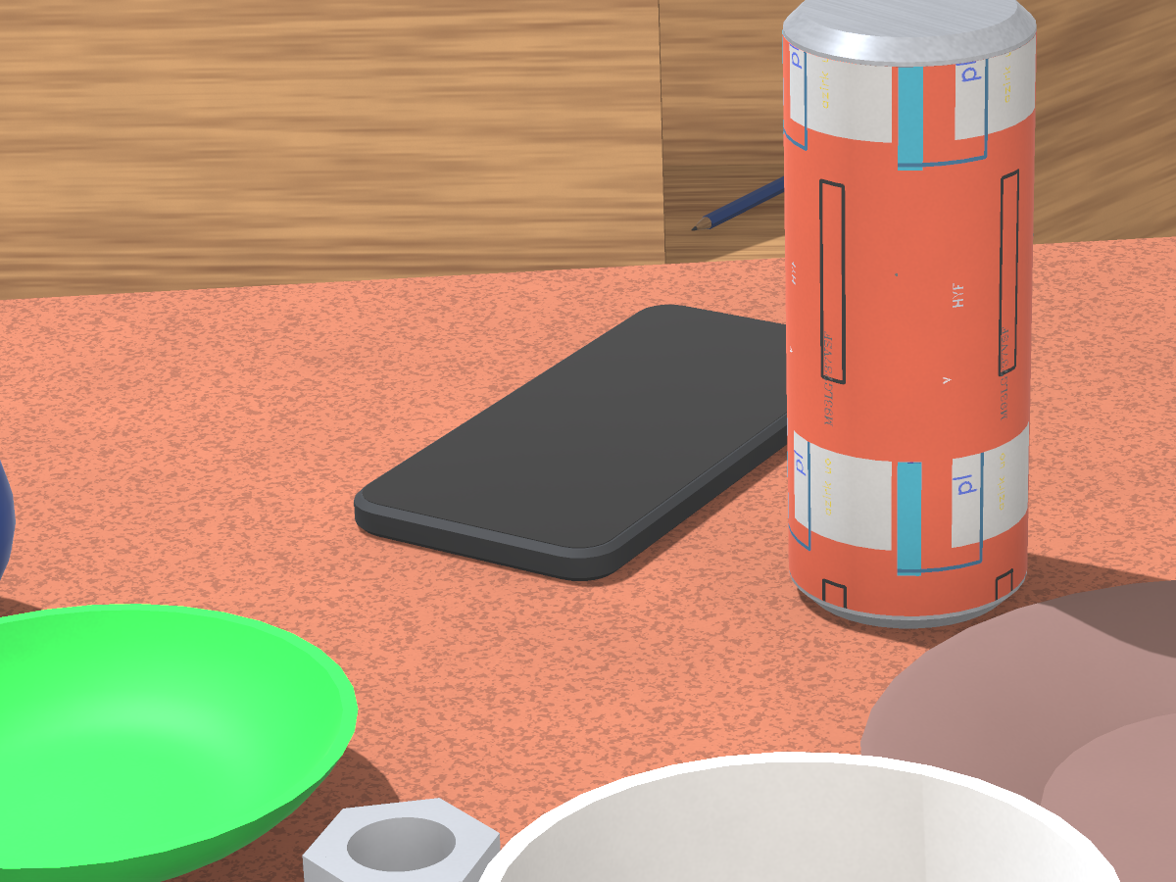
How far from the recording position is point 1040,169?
1754 mm

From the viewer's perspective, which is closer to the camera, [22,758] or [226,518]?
[22,758]

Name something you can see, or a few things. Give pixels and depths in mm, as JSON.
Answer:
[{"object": "phone", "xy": [597, 448], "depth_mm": 848}]

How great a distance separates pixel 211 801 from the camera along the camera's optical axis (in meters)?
0.703

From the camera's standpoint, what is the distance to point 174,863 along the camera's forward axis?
0.655 m

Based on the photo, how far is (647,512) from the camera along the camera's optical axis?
2.668ft

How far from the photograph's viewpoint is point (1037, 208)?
69.34 inches

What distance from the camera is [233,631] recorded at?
73.6 cm

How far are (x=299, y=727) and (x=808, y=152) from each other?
0.522 ft

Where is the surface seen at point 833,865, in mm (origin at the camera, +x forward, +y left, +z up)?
(533, -37, -64)

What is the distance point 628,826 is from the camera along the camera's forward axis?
0.525 meters

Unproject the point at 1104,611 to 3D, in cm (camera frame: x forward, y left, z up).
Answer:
(74.2, -10.9, -3.6)

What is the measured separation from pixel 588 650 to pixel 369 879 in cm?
13.2

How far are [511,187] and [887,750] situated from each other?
1398mm

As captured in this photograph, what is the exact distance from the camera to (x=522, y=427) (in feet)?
2.826

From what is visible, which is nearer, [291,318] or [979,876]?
[979,876]

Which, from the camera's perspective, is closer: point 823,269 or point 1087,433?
point 823,269

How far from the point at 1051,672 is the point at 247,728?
16.5 centimetres
